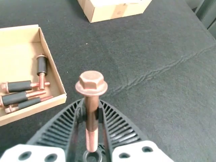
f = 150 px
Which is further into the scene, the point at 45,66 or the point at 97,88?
point at 45,66
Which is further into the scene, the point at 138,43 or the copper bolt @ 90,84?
point at 138,43
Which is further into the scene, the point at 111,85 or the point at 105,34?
point at 105,34
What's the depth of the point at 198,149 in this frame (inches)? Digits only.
12.6
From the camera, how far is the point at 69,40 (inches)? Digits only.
14.0
